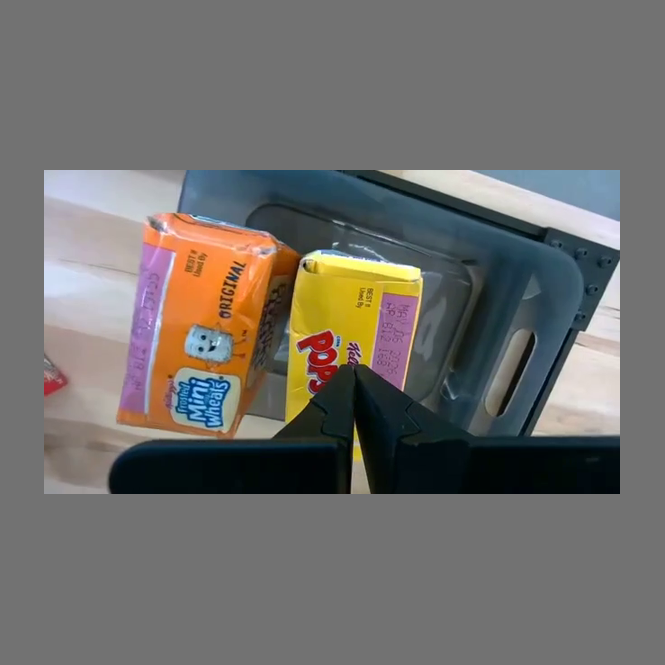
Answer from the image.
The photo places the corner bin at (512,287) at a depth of 21 cm.
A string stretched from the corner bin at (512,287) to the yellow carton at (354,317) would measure 16 cm.
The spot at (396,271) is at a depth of 11 cm.
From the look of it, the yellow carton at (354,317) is 11 cm from the camera.
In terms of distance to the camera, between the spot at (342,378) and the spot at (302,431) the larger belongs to the spot at (342,378).
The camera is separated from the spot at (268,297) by 10 cm.
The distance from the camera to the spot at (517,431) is 24 cm.
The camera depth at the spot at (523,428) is 24 cm.
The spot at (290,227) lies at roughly 21 cm from the camera.
